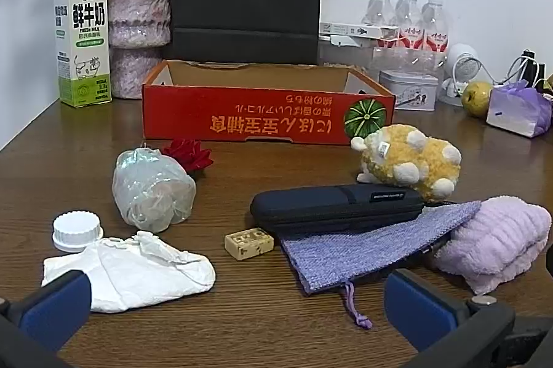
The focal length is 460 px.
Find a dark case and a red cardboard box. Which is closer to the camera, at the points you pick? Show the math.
Dark case: at (355, 207), depth ~ 34.9 cm
Red cardboard box: at (187, 99), depth ~ 56.8 cm
Comparison: 34.9 < 56.8
Answer: dark case
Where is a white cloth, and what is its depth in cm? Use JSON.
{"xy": [139, 271], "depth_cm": 29.6}
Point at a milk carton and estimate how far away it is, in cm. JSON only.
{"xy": [81, 62], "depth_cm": 72.1}
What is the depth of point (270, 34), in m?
0.780
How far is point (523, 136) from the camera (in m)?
0.704
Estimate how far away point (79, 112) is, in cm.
71.0
